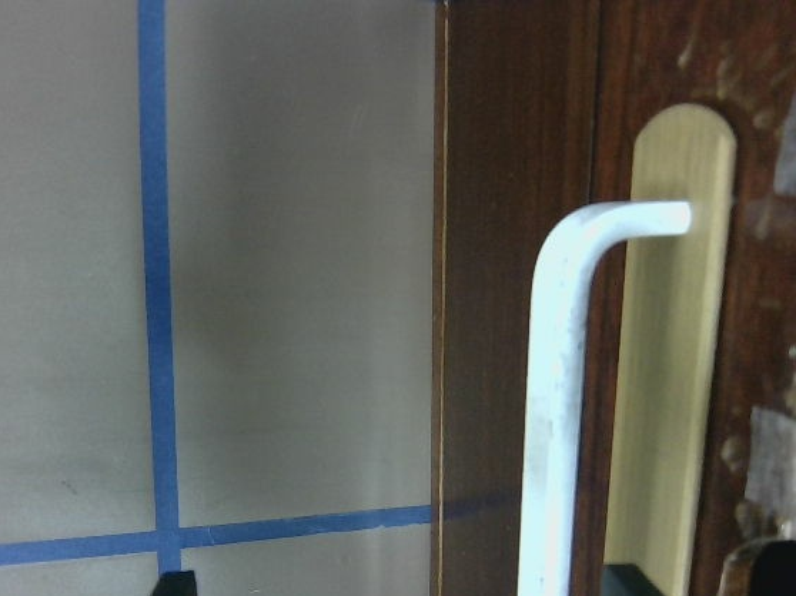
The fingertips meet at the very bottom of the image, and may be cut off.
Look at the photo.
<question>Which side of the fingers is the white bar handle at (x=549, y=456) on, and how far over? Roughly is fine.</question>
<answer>4 centimeters right.</answer>
